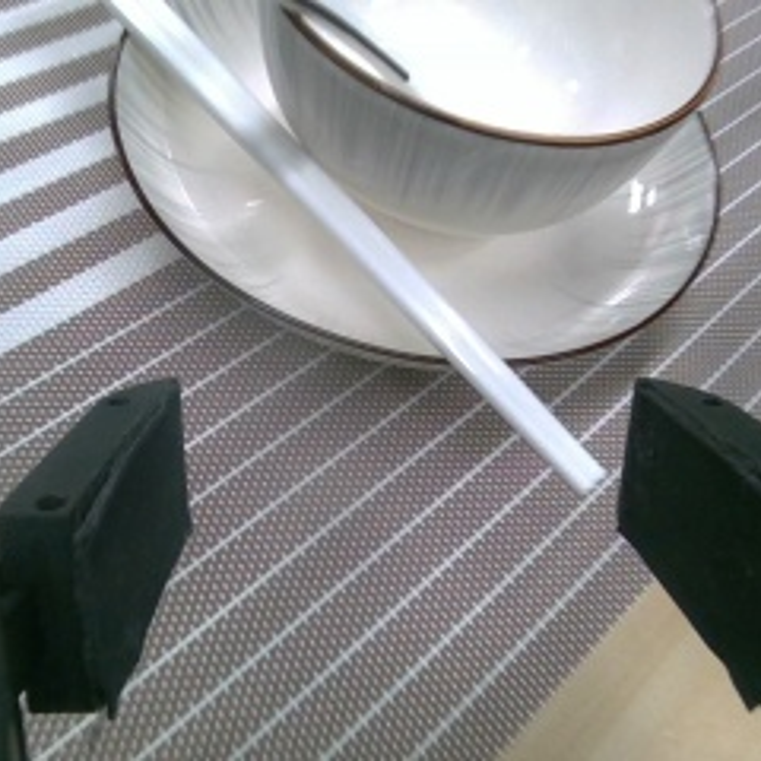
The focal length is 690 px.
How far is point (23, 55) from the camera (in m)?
0.23
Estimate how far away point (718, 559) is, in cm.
8.1
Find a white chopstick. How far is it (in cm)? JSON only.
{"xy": [366, 245], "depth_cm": 16.6}
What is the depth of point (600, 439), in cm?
19.5
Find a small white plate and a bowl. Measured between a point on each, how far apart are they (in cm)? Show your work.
Small white plate: at (553, 290), depth ≈ 20.5 cm
Bowl: at (556, 71), depth ≈ 20.3 cm
Gap in the image plane ≈ 6.5 cm
Depth gap = 20.5 − 20.3 = 0.2 cm
Total distance = √(gap in the image plane² + depth gap²) = √(6.5² + 0.2²) = 6.5 cm
